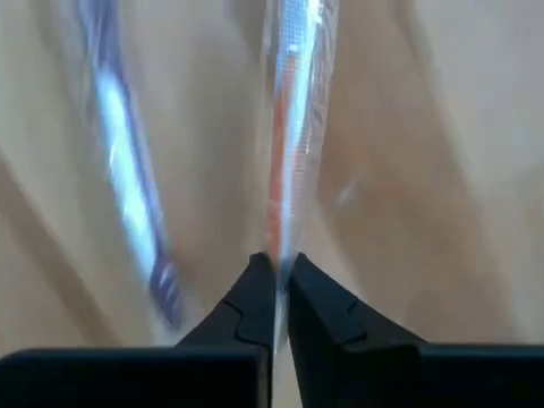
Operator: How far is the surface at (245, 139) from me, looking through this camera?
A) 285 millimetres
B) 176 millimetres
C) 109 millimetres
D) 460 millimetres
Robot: C
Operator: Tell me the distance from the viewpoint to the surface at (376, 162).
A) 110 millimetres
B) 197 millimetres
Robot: A
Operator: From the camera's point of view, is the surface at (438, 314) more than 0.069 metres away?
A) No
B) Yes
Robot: B
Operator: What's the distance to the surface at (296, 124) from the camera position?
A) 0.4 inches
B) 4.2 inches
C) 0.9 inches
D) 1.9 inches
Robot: B
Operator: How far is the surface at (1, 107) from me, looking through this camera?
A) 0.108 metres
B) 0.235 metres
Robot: A
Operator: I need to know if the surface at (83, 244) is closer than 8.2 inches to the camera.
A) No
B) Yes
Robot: B
